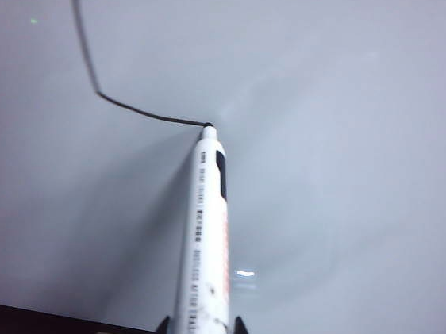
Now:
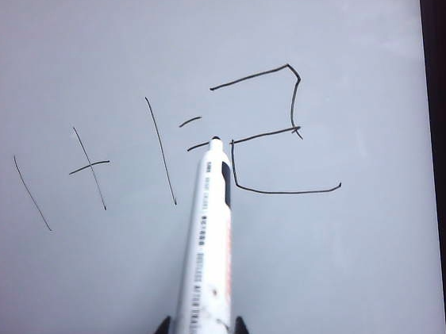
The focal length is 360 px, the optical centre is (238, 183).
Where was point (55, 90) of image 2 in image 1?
out of view
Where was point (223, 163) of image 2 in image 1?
moved
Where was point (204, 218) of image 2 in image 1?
moved
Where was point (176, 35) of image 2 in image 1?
out of view
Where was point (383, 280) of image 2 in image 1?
[363, 296]
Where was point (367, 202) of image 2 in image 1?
[368, 168]
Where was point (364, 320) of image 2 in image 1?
out of view
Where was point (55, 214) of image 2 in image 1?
out of view
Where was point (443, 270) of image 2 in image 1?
out of view
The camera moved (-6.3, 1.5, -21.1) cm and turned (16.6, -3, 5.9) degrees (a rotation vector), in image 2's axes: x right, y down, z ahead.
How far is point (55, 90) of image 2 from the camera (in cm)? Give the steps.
Same point in image 1: out of view, so can't triangulate
Depth by eye ≈ 39.7 cm
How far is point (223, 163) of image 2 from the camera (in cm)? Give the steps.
Same point in image 1: it moved, so can't triangulate
Depth by eye ≈ 15.1 cm
